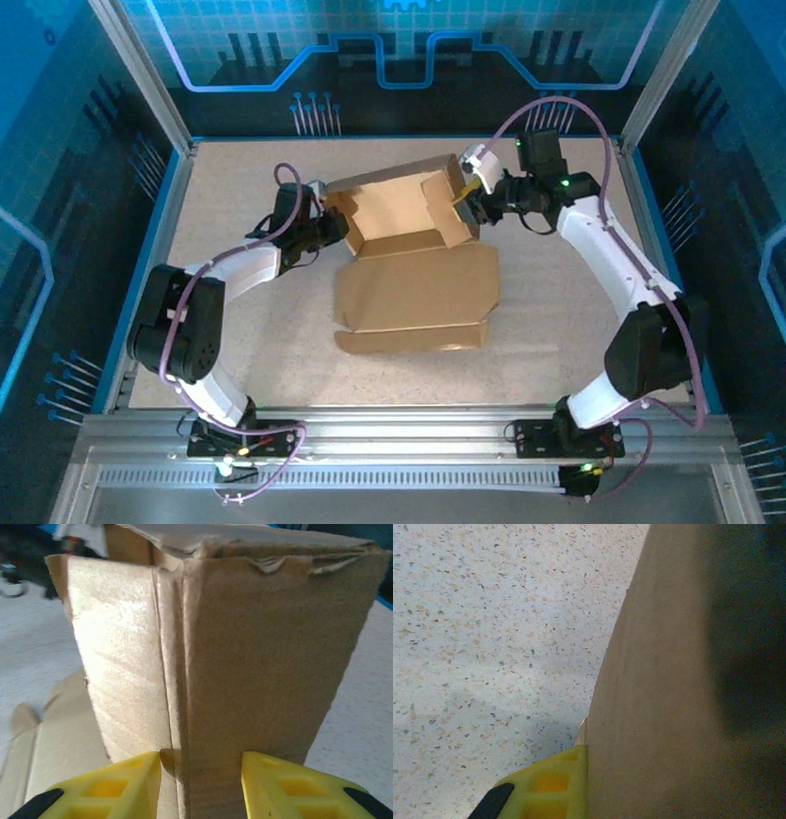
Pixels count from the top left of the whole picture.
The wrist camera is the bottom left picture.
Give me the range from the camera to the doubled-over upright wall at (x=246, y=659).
0.067 m.
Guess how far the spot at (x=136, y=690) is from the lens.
0.084 m.
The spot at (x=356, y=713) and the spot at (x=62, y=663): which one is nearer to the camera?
The spot at (x=356, y=713).
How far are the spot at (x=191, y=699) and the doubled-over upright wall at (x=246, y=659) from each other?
0.019 m.
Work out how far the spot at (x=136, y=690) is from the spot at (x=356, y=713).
0.338 m.
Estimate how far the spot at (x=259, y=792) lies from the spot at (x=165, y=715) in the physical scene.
0.036 m.
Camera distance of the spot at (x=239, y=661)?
0.067 m.
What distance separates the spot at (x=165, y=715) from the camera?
0.076 m.
